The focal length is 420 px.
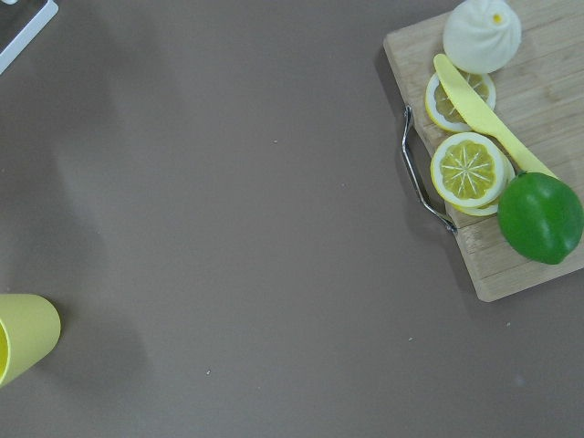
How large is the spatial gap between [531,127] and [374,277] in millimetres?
181

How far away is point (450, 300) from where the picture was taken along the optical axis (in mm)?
362

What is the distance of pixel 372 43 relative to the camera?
14.70 inches

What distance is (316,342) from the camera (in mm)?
363

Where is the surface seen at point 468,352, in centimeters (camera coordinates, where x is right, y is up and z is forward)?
(15.0, -11.1, 36.0)

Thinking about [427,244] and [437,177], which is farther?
[427,244]

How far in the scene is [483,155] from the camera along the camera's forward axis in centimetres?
33.5

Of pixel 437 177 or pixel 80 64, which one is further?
pixel 80 64

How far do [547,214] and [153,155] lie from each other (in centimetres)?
31.6

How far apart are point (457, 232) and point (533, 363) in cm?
13.0

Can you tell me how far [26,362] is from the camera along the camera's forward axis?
0.312 metres

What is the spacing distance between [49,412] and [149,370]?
0.309 ft

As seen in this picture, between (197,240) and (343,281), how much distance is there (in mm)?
131

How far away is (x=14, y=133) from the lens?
0.376m

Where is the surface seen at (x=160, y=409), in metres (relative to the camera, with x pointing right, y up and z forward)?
(-0.113, -0.161, 0.363)

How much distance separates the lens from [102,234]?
370 mm

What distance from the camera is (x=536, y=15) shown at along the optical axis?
35.7cm

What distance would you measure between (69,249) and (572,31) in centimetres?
46.9

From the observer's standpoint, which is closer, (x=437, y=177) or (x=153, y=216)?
(x=437, y=177)

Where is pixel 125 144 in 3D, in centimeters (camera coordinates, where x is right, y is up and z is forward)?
(-14.7, 6.8, 37.4)

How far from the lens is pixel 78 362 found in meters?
0.366
